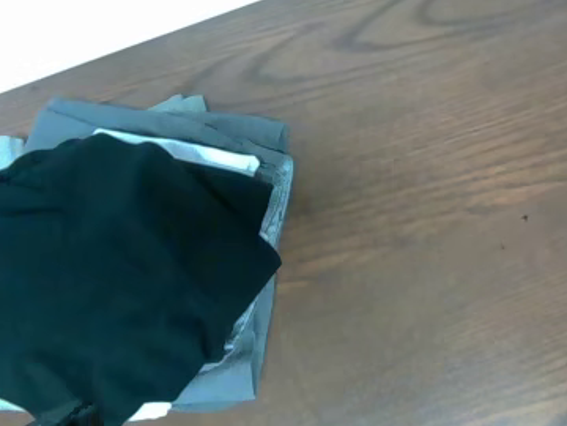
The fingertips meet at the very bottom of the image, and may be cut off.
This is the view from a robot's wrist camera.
(1) Tell me whether the black cloth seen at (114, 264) is left or right of the end effector.
Solution: left
